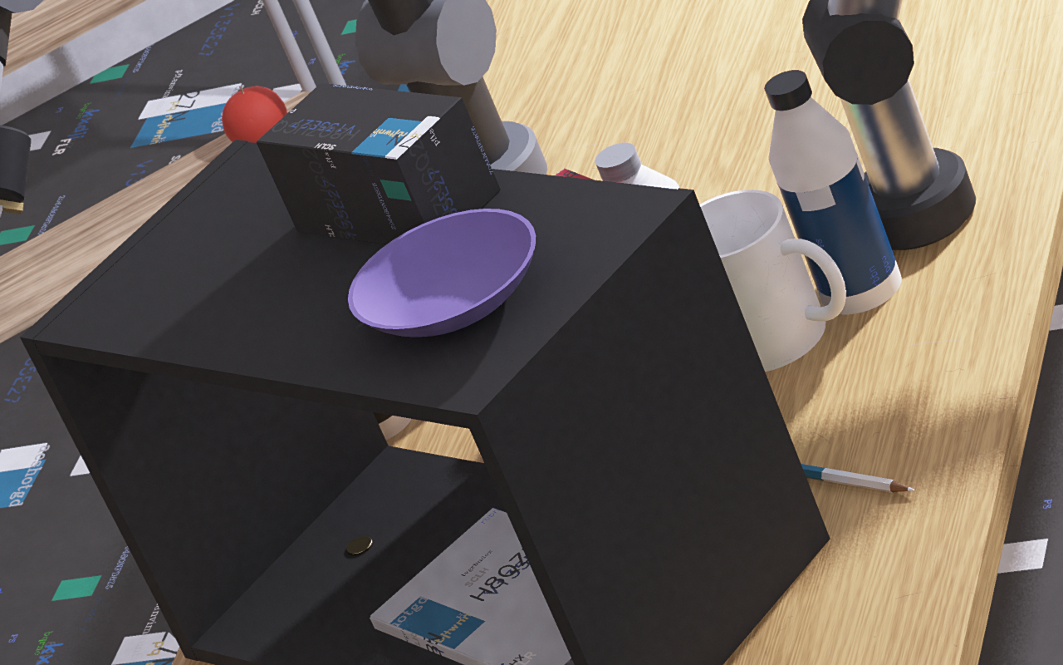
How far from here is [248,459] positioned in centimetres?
253.8

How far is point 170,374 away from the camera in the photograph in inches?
90.80

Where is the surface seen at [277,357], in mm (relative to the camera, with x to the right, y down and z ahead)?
(-153, 15, 2257)

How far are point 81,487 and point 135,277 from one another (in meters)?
1.67

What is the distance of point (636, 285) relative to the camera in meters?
2.22

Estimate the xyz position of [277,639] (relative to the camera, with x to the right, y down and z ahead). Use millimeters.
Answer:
(-169, 205, 2489)

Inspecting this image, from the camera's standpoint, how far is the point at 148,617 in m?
3.79

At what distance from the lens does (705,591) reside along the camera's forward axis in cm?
229.6

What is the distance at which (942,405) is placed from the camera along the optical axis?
8.079ft

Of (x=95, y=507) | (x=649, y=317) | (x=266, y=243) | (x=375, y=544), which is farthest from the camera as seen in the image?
(x=95, y=507)

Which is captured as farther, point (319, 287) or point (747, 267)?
point (747, 267)

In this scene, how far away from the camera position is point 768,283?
2.54 m

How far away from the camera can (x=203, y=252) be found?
240.0 cm

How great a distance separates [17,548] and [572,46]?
46.83 inches

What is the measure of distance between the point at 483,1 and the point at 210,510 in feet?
1.70

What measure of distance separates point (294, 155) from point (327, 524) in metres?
0.35

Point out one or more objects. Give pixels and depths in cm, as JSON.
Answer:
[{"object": "bowl", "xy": [443, 273], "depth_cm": 226.0}, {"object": "mug", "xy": [771, 274], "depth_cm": 253.3}]

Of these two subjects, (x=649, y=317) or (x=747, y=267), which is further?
(x=747, y=267)
